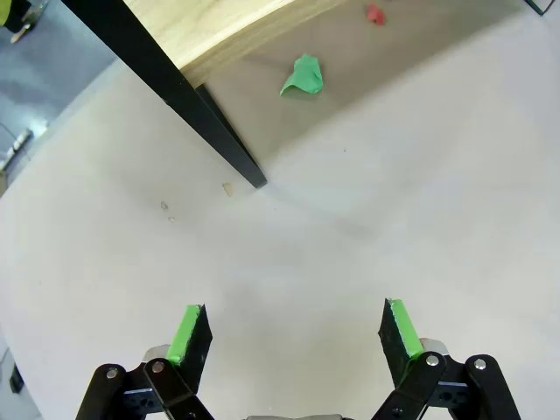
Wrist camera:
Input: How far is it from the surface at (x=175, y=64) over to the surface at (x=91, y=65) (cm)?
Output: Approx. 192.9 centimetres.
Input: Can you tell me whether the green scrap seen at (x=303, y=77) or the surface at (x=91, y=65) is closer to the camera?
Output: The green scrap seen at (x=303, y=77).
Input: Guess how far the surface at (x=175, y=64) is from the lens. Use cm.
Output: Approx. 9.6 centimetres.
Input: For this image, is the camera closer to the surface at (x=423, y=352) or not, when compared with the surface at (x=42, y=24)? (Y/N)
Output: Y.
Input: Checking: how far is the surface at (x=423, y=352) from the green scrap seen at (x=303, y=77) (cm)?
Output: Approx. 23.3 centimetres.
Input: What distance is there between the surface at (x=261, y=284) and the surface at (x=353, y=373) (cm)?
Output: Approx. 10.1 centimetres.
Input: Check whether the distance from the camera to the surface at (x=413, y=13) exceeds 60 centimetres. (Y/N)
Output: N.
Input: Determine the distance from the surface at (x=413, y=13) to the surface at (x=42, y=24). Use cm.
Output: Approx. 183.8 centimetres.
